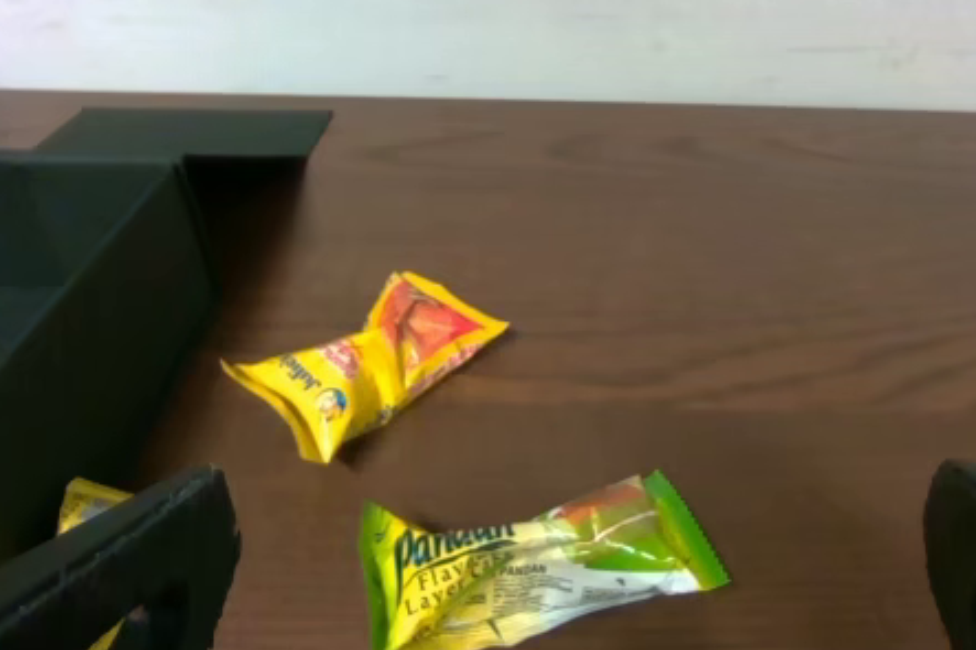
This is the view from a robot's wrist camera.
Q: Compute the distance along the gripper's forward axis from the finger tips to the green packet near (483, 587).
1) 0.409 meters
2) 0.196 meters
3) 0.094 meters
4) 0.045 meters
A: 3
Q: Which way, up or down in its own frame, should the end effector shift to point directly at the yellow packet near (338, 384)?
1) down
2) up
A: 1
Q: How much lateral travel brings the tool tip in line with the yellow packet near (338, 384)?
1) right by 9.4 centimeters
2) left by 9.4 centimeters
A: 2
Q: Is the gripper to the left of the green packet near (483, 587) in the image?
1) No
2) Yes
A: 1
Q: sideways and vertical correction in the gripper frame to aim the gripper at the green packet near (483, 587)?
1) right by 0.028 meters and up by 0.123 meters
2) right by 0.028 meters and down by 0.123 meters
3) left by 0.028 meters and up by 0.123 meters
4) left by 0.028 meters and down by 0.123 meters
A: 4
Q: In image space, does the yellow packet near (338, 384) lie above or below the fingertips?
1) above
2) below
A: 1
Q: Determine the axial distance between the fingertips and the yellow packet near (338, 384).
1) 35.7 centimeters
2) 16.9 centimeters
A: 2
